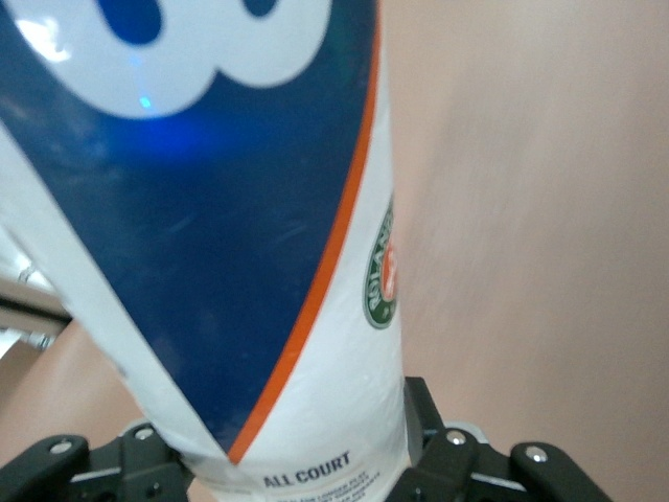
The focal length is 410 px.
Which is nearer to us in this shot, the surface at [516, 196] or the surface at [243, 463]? The surface at [243, 463].
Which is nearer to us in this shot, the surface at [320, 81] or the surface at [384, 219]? The surface at [320, 81].
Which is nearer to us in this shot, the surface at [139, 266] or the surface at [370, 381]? The surface at [139, 266].
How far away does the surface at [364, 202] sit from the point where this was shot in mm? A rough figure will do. About 80 mm.
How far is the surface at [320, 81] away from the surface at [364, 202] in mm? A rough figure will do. About 25 mm.
